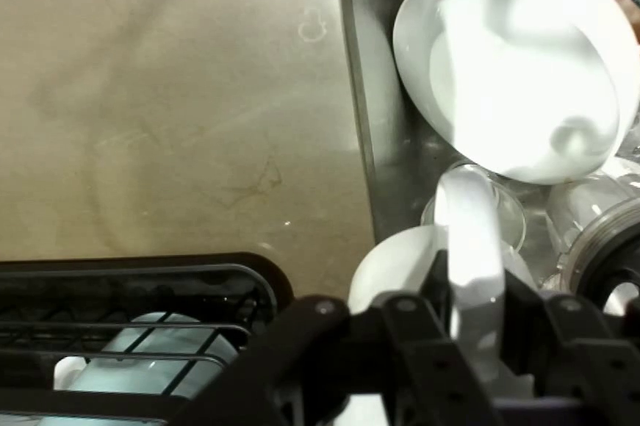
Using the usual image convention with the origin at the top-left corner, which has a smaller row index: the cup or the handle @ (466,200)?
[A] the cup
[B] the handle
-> A
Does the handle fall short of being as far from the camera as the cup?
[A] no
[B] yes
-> B
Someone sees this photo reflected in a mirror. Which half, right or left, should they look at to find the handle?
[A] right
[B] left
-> B
